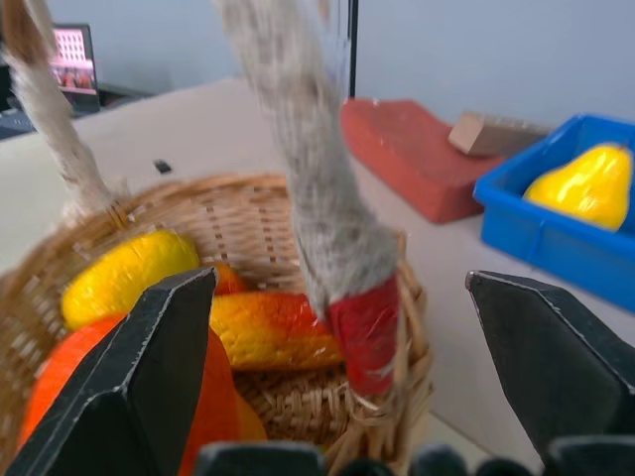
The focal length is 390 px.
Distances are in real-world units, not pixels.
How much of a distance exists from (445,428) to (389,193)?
0.854ft

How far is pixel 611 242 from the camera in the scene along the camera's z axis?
0.817 ft

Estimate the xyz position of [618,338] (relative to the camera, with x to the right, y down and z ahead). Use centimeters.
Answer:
(5.0, 1.7, 6.3)

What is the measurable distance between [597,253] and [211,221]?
25.5 centimetres

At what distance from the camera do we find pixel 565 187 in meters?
0.31

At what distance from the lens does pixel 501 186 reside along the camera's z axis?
34.4 cm

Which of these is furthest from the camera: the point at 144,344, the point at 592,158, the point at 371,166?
the point at 371,166

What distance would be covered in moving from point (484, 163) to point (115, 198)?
346 mm

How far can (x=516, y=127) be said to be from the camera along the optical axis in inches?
16.16

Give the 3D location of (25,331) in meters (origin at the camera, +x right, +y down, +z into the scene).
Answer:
(-0.131, 0.043, 0.176)

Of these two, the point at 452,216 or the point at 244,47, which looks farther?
the point at 452,216

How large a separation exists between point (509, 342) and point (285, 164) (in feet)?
0.20

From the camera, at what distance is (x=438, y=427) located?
0.21m

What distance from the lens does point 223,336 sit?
193mm

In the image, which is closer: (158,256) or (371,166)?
(158,256)

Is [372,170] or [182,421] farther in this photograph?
[372,170]

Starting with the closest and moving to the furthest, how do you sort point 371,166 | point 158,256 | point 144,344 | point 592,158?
point 144,344
point 158,256
point 592,158
point 371,166

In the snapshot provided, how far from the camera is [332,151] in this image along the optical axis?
7.2 cm

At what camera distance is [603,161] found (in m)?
0.30

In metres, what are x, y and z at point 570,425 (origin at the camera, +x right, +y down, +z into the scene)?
(0.043, 0.032, 0.066)

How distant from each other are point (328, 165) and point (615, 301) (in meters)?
0.30

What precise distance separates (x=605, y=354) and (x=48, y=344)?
21.6cm

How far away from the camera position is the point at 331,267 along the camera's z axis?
79 mm
